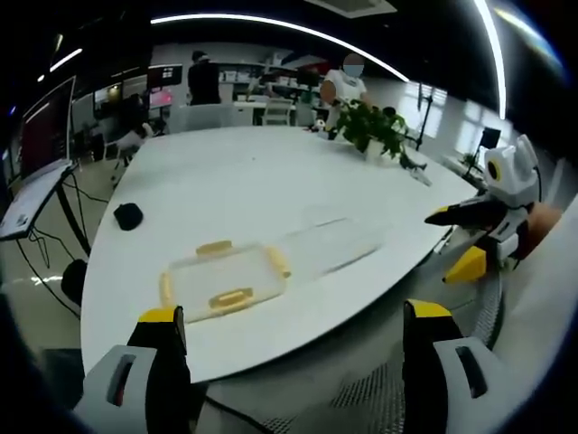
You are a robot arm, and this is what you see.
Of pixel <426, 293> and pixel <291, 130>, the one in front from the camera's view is pixel <426, 293>.
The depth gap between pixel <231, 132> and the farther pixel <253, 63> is 108.4 in.
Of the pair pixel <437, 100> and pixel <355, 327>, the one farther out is pixel <437, 100>.
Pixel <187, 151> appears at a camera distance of 26.4 in.
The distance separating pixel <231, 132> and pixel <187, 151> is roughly 14.5 in.
